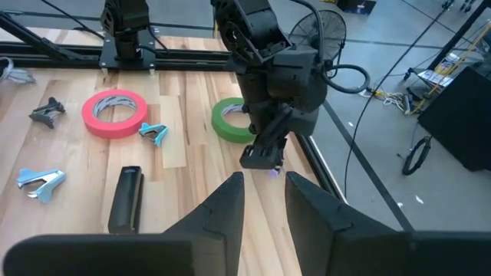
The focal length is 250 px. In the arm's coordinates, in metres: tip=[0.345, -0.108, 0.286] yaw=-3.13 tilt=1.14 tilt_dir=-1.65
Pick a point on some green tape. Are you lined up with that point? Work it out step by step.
Green tape: at (235, 134)
Going straight down, the gripper lands: below the image
Error right in the image ~ 0.024 m
Error up in the image ~ 0.303 m
Image right, in the arm's axes = (cos(yaw), sin(yaw)) = (cos(-3.13), sin(-3.13)) = (-1.000, -0.012)
Image up, in the arm's axes = (-sin(yaw), cos(yaw)) = (0.012, -1.000)
Move = error right * image right + error up * image up = 0.024 * (-1.000, -0.012) + 0.303 * (0.012, -1.000) = (-0.020, -0.303) m
New position = tip + move = (0.345, -0.108) + (-0.020, -0.303) = (0.325, -0.411) m
Distance to move = sqrt((-0.020)**2 + (-0.303)**2) = 0.304 m
Lined up (within 0.02 m)? 0.304 >= 0.02, so no
